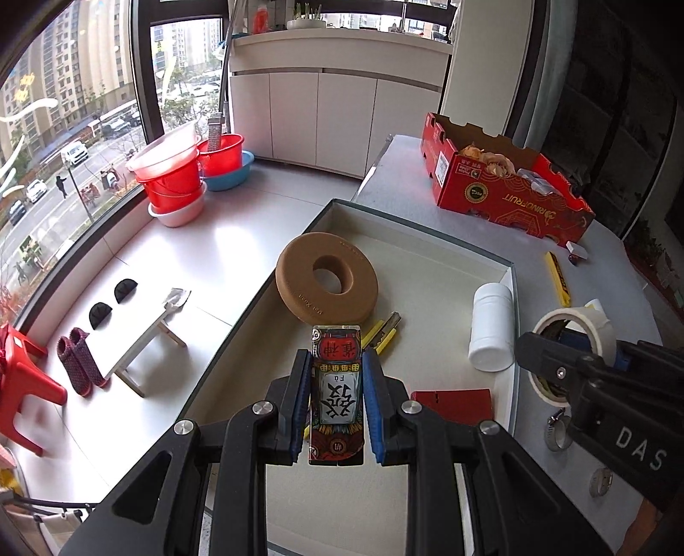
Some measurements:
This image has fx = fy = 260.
distant one of the yellow utility knife located at column 384, row 334, the printed card box located at column 337, row 385:
The yellow utility knife
less depth (the spot at column 361, row 133 vs the white bottle located at column 491, row 327):
The white bottle located at column 491, row 327
the spot at column 241, row 403 depth value:
17 centimetres
front-most of the spot at column 357, row 469, the spot at column 131, row 196:
The spot at column 357, row 469
the spot at column 482, row 356 distance from lens:
18 centimetres
the spot at column 290, row 233 depth estimate:
109 centimetres
Euclidean distance the printed card box located at column 337, row 385 to the yellow utility knife located at column 384, row 334:
10 centimetres
viewer distance to the spot at column 517, row 400:
14 centimetres
